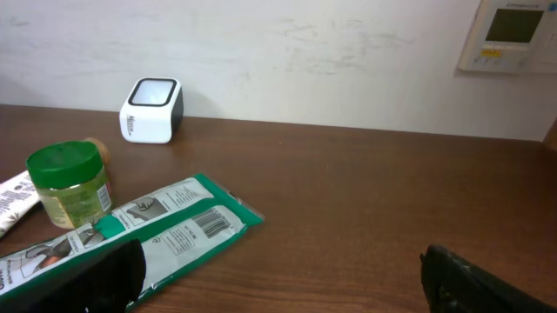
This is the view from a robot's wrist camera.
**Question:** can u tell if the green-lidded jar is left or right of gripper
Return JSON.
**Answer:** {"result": "left"}

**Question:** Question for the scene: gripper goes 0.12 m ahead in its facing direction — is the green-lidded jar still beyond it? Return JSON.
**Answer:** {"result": true}

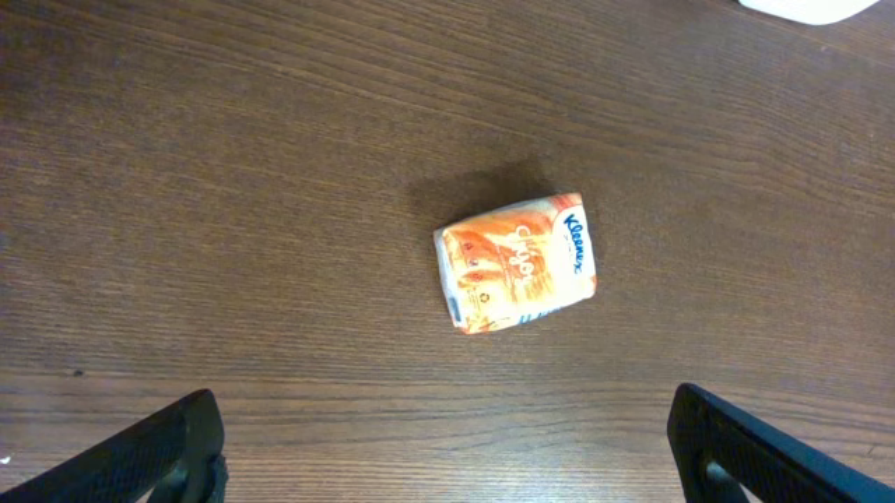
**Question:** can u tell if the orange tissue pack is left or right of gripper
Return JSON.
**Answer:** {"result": "right"}

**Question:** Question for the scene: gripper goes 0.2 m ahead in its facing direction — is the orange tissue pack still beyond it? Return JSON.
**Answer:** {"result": false}

